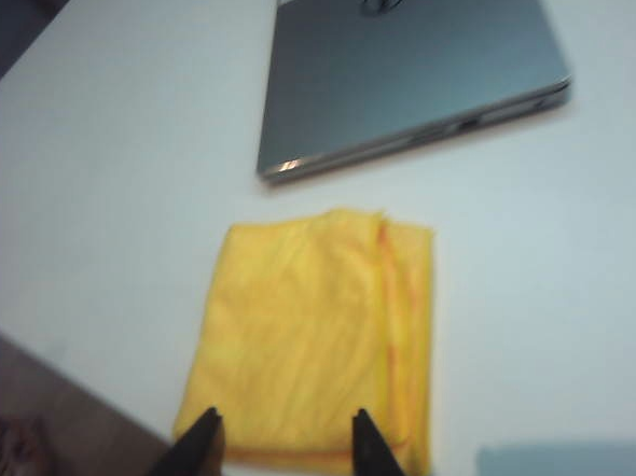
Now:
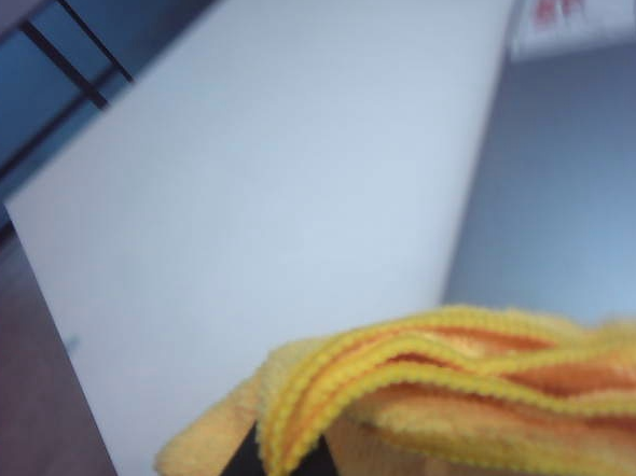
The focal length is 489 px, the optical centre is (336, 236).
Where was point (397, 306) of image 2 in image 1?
[238, 175]
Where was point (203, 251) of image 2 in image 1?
[76, 201]
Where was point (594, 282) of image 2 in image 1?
[349, 106]
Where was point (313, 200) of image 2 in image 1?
[161, 134]
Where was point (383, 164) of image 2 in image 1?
[210, 91]
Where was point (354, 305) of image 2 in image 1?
[208, 187]
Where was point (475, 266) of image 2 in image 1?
[281, 124]
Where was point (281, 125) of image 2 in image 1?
[122, 91]
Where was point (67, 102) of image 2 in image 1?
out of view
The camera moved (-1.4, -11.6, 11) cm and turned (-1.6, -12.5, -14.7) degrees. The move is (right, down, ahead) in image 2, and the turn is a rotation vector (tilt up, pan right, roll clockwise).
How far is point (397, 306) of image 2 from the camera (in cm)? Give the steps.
Same point in image 1: (238, 175)
Lens distortion: small
Without the rotation = (238, 175) rotated by (1.6, 12.5, 14.7) degrees = (365, 153)
Shift in y = 153 - 306 = -153 px
Pixels from centre = 153 - 236 = -83 px
Depth = (focal length * move down - pixels from centre * move ahead) / shift = (489 * (-11.6) - (-83) * 11) / (-153) = (-5672.4 - (-913)) / (-153) = -4759.4 / (-153) = 31.1 cm
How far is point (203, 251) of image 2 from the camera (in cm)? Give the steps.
Same point in image 1: (76, 201)
Lens distortion: small
Without the rotation = (76, 201) rotated by (1.6, 12.5, 14.7) degrees = (216, 144)
Shift in y = 144 - 251 = -107 px
Pixels from centre = 144 - 236 = -92 px
Depth = (focal length * move down - pixels from centre * move ahead) / shift = (489 * (-11.6) - (-92) * 11) / (-107) = (-5672.4 - (-1012)) / (-107) = -4660.4 / (-107) = 43.6 cm
